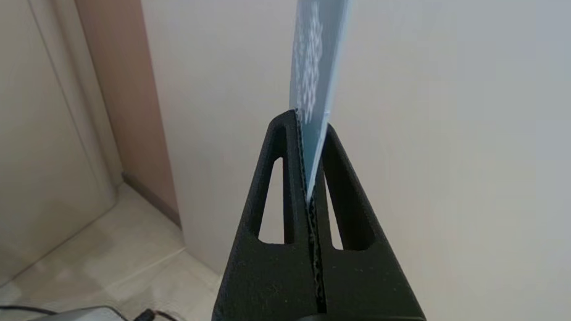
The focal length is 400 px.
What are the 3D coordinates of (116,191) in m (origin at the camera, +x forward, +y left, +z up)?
(1.150, 0.501, -0.090)

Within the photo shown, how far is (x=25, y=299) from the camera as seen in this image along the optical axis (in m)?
0.91

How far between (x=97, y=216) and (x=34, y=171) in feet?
0.86

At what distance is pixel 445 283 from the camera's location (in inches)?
21.33

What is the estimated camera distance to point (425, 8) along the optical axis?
0.35 meters

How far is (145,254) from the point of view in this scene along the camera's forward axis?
3.360 ft

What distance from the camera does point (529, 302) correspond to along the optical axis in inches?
18.72

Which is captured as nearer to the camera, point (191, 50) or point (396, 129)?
point (396, 129)

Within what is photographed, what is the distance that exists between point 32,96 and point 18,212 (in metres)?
0.28

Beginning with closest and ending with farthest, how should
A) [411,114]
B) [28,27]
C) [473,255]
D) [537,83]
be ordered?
[537,83], [411,114], [473,255], [28,27]

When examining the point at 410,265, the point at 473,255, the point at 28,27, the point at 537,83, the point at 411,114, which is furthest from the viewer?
the point at 28,27

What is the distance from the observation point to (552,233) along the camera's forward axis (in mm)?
406

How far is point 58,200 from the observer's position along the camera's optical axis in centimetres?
96.0

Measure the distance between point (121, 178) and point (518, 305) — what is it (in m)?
1.04

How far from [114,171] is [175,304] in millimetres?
433

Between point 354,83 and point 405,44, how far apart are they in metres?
0.07

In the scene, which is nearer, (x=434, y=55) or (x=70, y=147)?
(x=434, y=55)

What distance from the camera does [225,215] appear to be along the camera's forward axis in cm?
82.3

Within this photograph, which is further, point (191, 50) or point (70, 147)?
point (70, 147)

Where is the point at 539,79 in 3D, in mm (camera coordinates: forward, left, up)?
(332, -206, 66)

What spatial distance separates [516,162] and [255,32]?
1.034 ft

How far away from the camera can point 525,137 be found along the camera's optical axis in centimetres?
36.7

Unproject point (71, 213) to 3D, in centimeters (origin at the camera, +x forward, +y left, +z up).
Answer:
(101.1, 56.4, -13.9)
